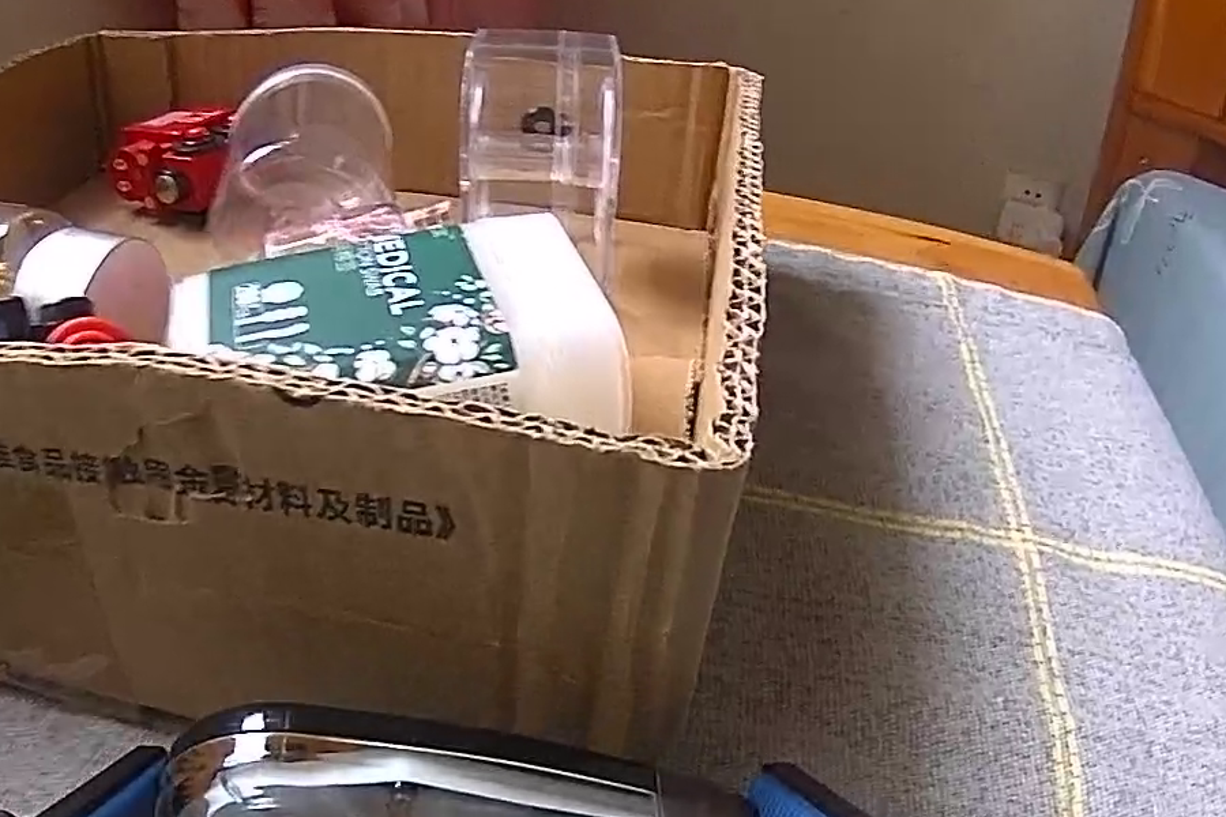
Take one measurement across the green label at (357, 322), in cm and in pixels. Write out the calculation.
True span ≈ 5.1 cm
Edge pixels: (221, 345), (494, 301)
Span in pixels = sqrt((494 - 221)^2 + (345 - 301)^2) = 277 px
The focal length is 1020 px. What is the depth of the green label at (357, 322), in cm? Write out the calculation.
Distance = focal length * true span / span in pixels = 1020 * 5.1 / 277 = 18.8 cm
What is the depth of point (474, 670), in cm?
14.8
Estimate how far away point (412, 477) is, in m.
0.129
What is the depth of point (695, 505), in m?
0.123
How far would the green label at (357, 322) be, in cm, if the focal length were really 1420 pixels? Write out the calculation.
Distance = focal length * true span / span in pixels = 1420 * 5.1 / 277 = 26.1 cm
